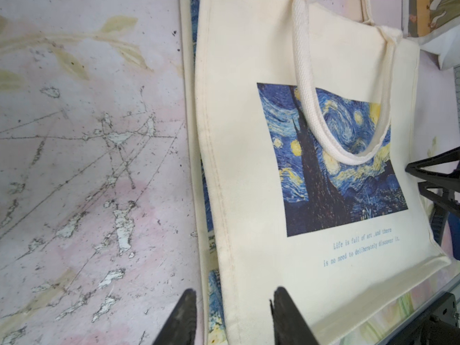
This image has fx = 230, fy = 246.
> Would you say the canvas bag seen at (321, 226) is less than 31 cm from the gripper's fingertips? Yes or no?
Yes.
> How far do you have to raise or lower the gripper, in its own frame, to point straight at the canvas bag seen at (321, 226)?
Down by 6.6 cm.
